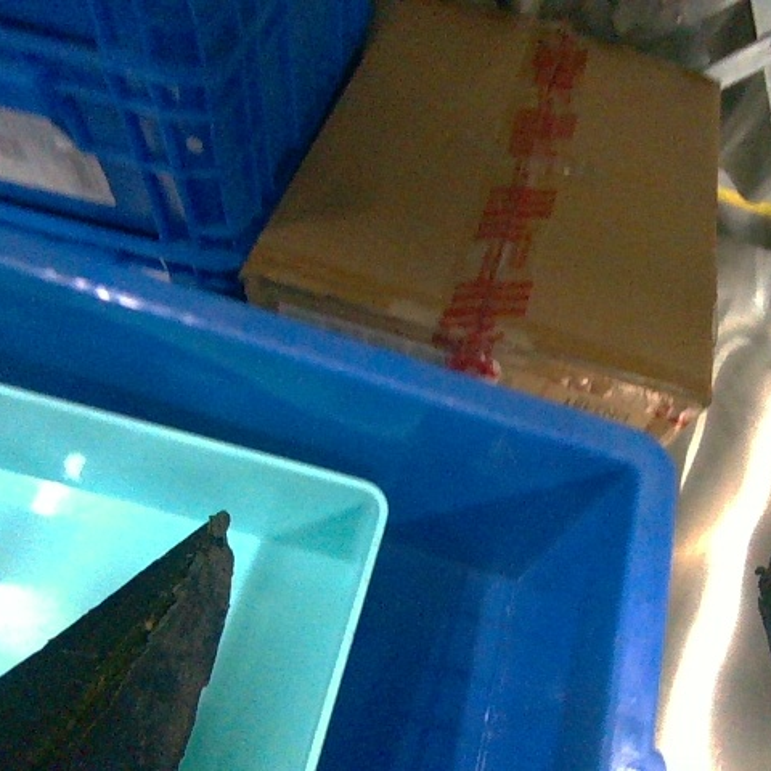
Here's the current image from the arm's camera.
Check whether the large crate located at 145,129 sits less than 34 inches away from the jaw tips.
Yes.

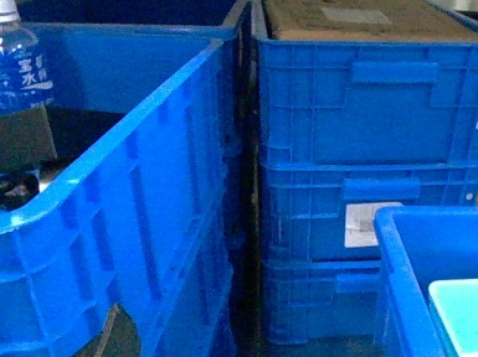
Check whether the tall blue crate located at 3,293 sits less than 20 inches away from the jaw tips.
Yes.

